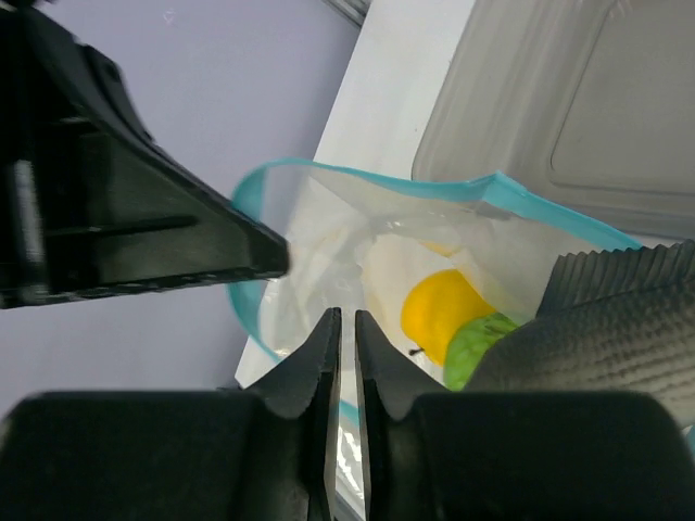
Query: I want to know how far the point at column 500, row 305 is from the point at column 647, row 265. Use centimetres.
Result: Around 10.7 centimetres.
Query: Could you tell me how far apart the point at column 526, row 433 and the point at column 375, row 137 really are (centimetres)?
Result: Around 60.5 centimetres.
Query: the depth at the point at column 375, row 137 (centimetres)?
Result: Around 60.4 centimetres.
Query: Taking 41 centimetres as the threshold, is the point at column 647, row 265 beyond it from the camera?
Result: No.
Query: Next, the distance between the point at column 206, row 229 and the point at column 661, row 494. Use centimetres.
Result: Around 14.8 centimetres.
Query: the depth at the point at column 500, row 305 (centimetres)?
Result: Around 26.5 centimetres.
